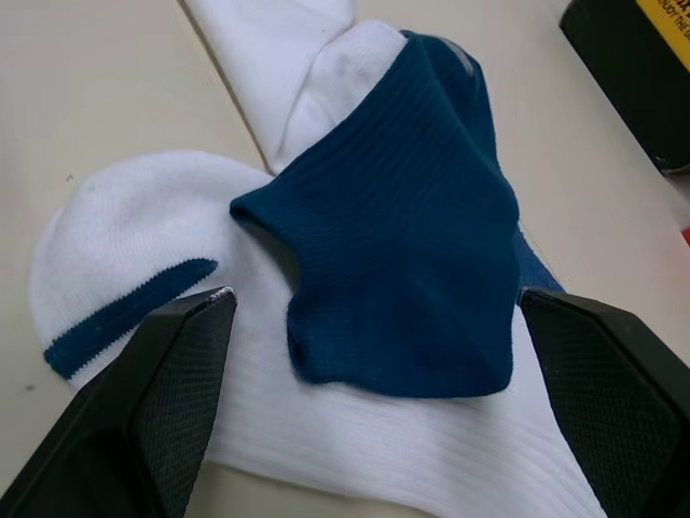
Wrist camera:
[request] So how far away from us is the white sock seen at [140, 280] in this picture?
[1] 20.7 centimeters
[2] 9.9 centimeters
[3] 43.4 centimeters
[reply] [2]
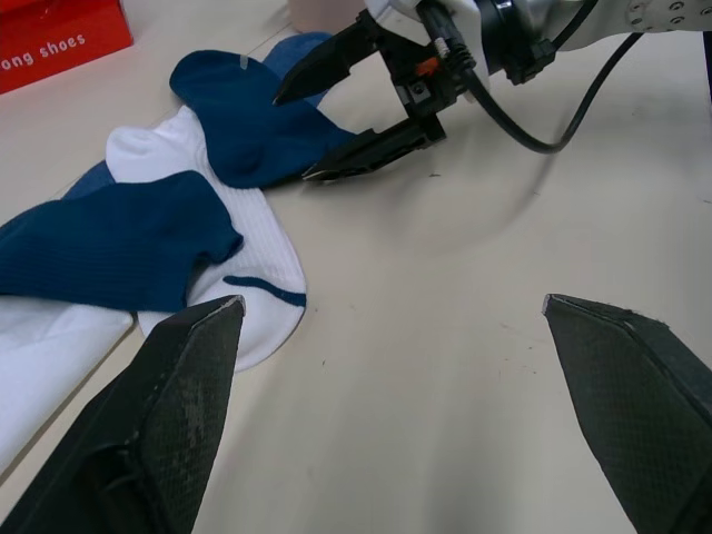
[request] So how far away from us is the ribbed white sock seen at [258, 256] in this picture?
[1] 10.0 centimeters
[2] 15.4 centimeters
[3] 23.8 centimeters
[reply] [3]
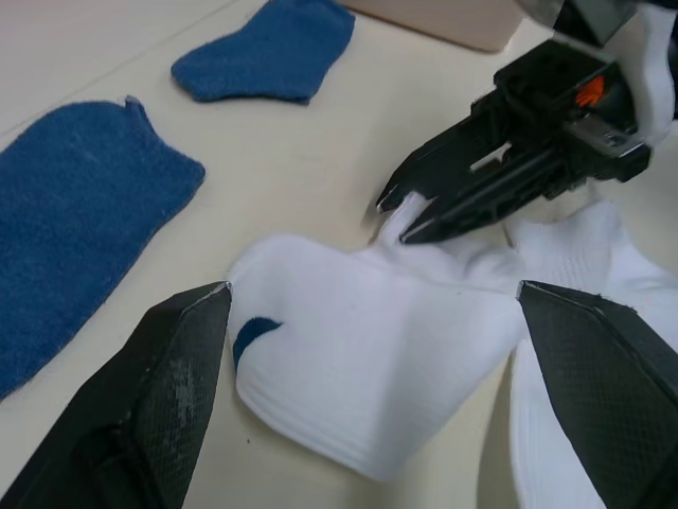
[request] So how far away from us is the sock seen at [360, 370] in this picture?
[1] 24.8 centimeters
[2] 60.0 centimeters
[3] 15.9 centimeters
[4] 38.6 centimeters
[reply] [3]
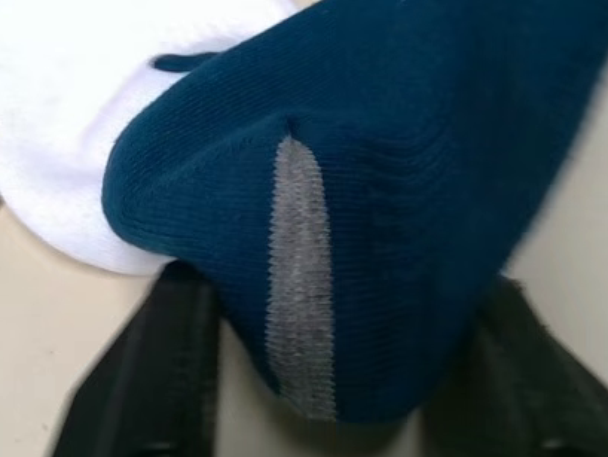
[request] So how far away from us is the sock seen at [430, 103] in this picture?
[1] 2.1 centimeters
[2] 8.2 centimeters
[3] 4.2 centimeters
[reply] [2]
